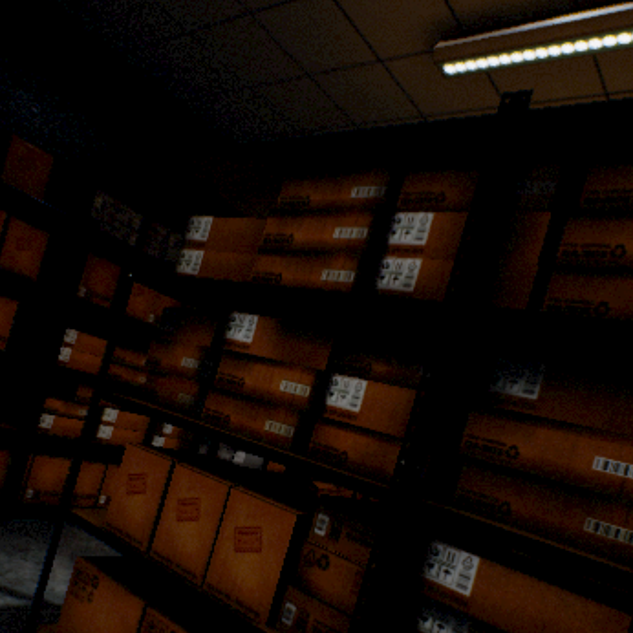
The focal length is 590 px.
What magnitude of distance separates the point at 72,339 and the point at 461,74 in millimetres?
2557

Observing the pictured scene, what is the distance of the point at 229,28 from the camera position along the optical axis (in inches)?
136

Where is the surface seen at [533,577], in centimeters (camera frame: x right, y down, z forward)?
(40, 49, 103)

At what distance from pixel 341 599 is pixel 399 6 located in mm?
2635

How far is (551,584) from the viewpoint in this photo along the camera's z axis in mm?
1007

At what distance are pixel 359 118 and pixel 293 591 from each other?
323 centimetres

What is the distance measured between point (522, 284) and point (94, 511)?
1563 mm

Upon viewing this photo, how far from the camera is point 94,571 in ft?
5.71

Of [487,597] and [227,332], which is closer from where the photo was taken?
[487,597]

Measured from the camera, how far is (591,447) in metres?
1.09

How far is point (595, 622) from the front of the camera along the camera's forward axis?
95cm

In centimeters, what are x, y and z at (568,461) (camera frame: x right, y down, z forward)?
(48, 29, 111)

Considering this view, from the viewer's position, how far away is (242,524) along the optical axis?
1.44m

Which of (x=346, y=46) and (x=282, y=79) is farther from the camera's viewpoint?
(x=282, y=79)

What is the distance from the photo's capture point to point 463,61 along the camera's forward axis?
9.75ft

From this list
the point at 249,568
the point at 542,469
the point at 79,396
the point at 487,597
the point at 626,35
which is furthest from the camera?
the point at 79,396

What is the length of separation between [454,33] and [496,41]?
9.4 inches

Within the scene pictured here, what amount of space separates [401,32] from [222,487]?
97.0 inches

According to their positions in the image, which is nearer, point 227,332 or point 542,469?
point 542,469

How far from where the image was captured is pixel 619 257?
3.84 ft

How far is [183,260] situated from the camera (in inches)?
79.6

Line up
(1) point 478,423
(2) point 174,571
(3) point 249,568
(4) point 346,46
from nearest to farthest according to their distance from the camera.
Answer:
(1) point 478,423 < (3) point 249,568 < (2) point 174,571 < (4) point 346,46

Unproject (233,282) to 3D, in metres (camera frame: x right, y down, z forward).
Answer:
(-0.24, -0.08, 1.71)
